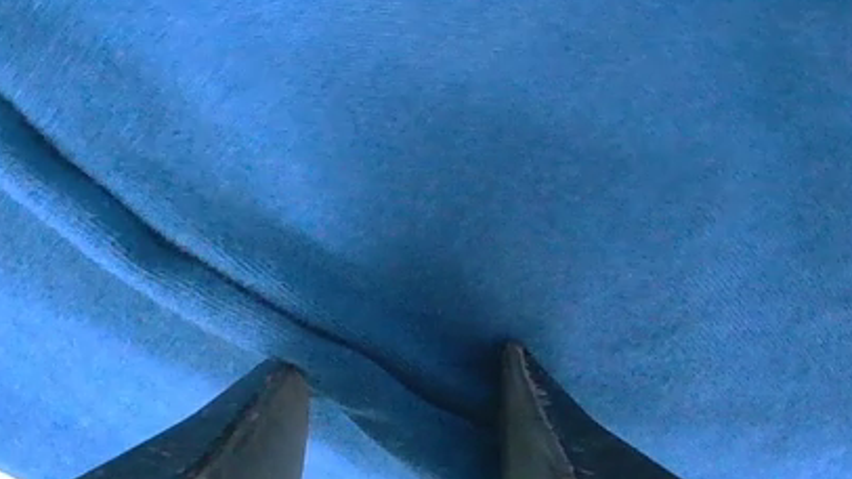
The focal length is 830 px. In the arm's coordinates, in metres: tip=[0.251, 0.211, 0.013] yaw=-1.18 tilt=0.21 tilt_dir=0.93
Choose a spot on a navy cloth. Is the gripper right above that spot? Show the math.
Navy cloth: pixel (154, 76)
Spot straight below the gripper: (401, 363)
Gap right in the image ≈ -0.037 m
Gap up in the image ≈ 0.052 m
Image right, in the arm's axes = (cos(yaw), sin(yaw)) = (cos(-1.18), sin(-1.18)) = (0.381, -0.925)
Image up, in the arm's axes = (-sin(yaw), cos(yaw)) = (0.925, 0.381)
Move = gap right * image right + gap up * image up = -0.037 * (0.381, -0.925) + 0.052 * (0.925, 0.381) = (0.034, 0.054) m
Goal = tip + move = (0.251, 0.211) + (0.034, 0.054) = (0.285, 0.265) m
Distance to move = sqrt(0.034^2 + 0.054^2) = 0.064 m
Lined up (within 0.02 m)? 0.064 >= 0.02, so no
